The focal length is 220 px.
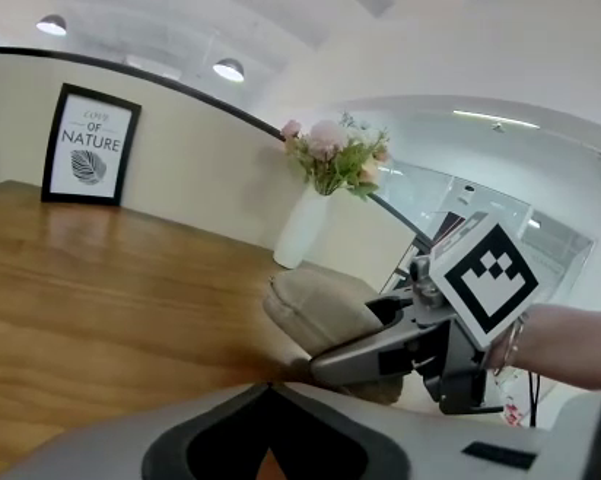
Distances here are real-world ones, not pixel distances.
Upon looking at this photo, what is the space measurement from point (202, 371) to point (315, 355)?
97 mm

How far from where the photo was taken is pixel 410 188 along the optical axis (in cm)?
372.8

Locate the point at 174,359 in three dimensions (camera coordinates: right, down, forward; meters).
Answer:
(-0.101, 0.095, 0.142)

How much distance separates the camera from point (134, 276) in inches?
8.15

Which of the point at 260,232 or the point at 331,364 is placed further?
the point at 260,232

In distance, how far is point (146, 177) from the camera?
37.9cm

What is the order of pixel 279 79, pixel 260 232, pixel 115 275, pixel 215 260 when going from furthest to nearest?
pixel 279 79 → pixel 260 232 → pixel 215 260 → pixel 115 275

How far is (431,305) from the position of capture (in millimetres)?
158

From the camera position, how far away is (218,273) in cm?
31.4

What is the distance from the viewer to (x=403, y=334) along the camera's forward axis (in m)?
0.145

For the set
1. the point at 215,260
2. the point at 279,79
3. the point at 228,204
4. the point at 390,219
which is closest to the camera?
the point at 215,260

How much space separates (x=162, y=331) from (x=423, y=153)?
4314 mm

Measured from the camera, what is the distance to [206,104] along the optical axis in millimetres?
399

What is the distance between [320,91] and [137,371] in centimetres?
372.4

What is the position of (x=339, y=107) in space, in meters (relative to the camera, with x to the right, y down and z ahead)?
(0.526, -1.722, 2.719)

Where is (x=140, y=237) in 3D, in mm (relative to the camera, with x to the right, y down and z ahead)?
(-250, -12, 294)

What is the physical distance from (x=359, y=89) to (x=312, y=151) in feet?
8.682

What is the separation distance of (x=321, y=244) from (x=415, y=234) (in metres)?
0.518

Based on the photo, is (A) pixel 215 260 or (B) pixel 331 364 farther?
(A) pixel 215 260

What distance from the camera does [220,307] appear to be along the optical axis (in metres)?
0.241

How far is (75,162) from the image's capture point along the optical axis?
26.2cm

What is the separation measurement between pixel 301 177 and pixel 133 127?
0.379 m

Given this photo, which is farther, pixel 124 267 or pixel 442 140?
pixel 442 140
